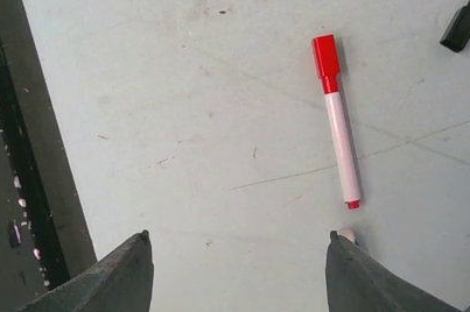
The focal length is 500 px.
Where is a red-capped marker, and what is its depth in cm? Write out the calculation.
Location: (327, 52)
Endpoints: (322, 36), (356, 207)
Size in the image = √((356 − 322)² + (207 − 36)²) = 174 px
True size ≈ 10.4 cm
Depth = focal length × true size ÷ size in the image = 500 × 10.4 ÷ 174 = 29.9 cm
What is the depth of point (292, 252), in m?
0.316
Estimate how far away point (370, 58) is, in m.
0.308
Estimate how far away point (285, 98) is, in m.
0.311
